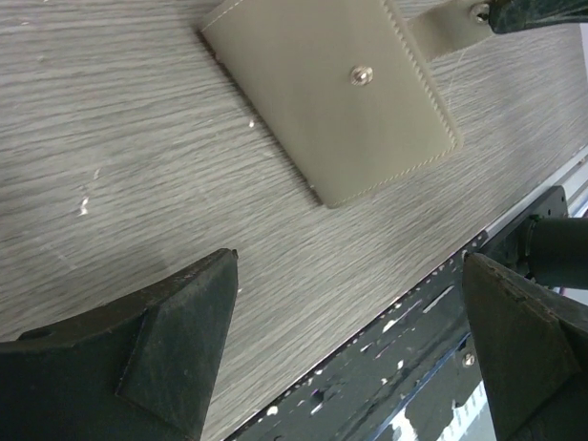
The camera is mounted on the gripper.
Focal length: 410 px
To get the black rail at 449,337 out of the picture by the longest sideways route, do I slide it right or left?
Left
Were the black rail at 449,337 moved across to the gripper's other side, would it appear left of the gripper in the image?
Yes
